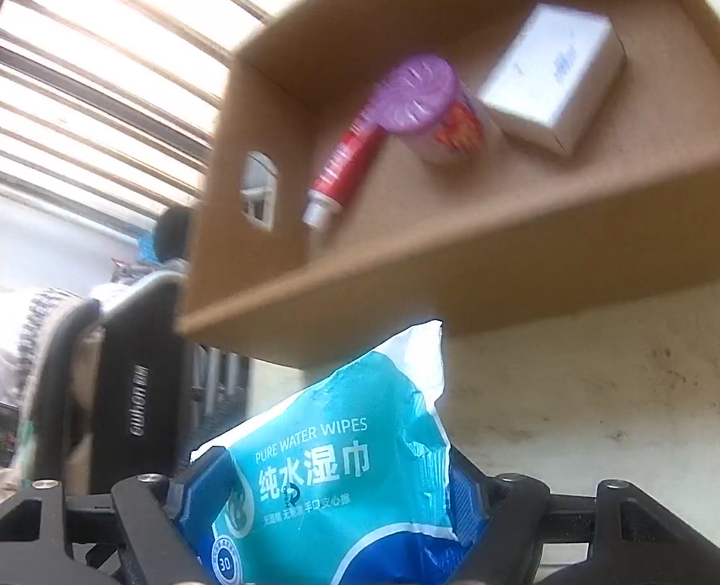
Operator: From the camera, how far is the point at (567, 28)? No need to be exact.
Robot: 0.25 metres
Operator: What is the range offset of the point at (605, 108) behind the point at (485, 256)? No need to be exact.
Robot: 0.06 metres
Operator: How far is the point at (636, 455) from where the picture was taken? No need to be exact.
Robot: 0.20 metres
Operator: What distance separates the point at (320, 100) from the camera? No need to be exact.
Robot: 0.43 metres
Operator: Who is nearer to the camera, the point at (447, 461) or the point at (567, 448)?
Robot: the point at (447, 461)
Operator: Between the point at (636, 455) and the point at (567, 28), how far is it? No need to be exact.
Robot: 0.25 metres
